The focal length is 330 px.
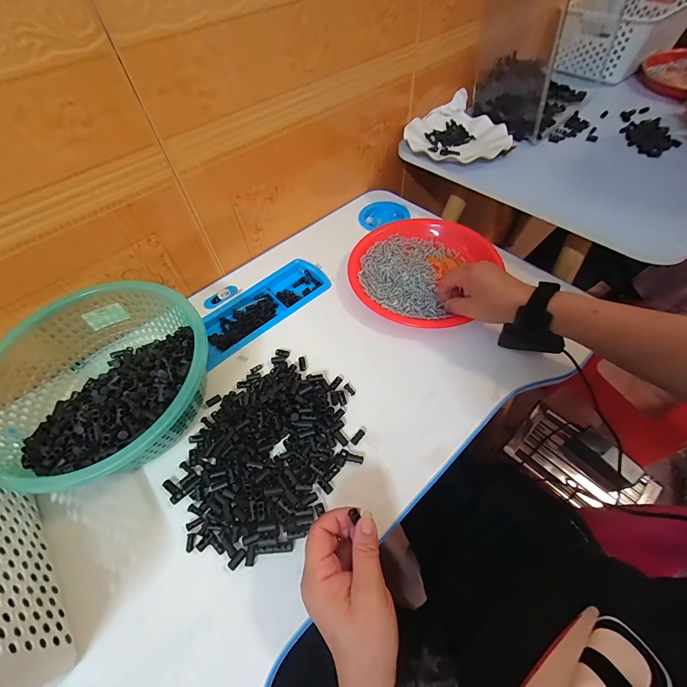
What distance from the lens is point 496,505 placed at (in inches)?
19.05

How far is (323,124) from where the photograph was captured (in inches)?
20.45

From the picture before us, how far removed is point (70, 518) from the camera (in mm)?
348

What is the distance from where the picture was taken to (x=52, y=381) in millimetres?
408

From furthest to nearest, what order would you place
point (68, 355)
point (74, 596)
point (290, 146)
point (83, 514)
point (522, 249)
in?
point (522, 249), point (290, 146), point (68, 355), point (83, 514), point (74, 596)

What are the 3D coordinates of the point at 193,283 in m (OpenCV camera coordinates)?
(-0.239, -0.095, 0.520)

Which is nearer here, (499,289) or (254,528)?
(254,528)

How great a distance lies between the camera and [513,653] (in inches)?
16.31

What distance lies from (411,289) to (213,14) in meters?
0.39

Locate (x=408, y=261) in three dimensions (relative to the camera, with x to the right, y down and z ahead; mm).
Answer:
(103, -130, 519)

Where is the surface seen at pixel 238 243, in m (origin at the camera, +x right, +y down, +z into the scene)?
(-0.170, -0.162, 0.531)

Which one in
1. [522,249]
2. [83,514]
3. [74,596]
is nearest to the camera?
[74,596]

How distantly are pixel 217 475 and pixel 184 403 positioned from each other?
89 mm

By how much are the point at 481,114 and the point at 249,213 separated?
0.51 meters

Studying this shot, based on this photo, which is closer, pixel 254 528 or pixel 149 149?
pixel 254 528

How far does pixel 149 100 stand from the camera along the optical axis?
13.95 inches

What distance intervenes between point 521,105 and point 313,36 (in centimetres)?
42.1

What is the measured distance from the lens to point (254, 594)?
300mm

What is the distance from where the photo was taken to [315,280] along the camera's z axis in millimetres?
539

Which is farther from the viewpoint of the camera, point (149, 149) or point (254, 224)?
point (254, 224)

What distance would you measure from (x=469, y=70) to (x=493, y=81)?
59mm

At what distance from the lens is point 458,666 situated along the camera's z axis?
0.42m

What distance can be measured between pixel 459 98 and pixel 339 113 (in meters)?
0.29
